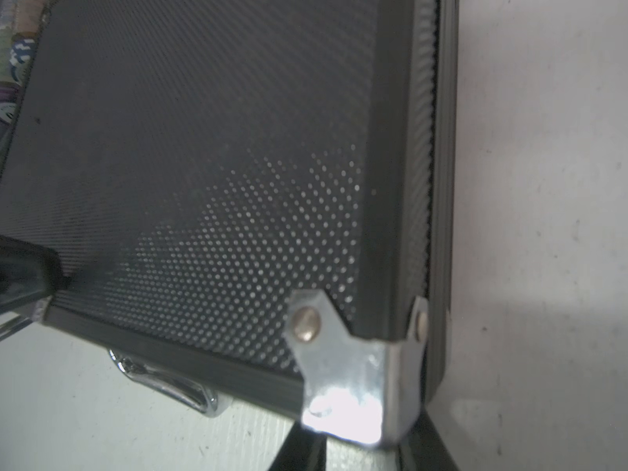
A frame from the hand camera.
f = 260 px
- Find the distance between the silver corner fitting seen at x=340, y=378 and the camera.
A. 3 cm
B. 5 cm
C. 4 cm
D. 7 cm
- B. 5 cm
- Find the distance between pixel x=107, y=346 and the camera.
A. 34 cm
B. 10 cm
C. 18 cm
- B. 10 cm
- Find the distance between pixel x=183, y=132 and the camera.
A. 9 cm
B. 6 cm
C. 4 cm
- A. 9 cm
- Find the distance between pixel x=215, y=29 and the camera.
A. 17 cm
B. 9 cm
C. 29 cm
D. 53 cm
- B. 9 cm
- Find the distance between pixel x=480, y=360 and the camera.
A. 15 cm
B. 4 cm
C. 29 cm
D. 8 cm
- D. 8 cm
- Find the distance between pixel x=179, y=14 and the camera.
A. 22 cm
B. 11 cm
- B. 11 cm
- How far back from the lens is pixel x=28, y=212?
A. 16 cm
B. 2 cm
C. 8 cm
D. 4 cm
- A. 16 cm
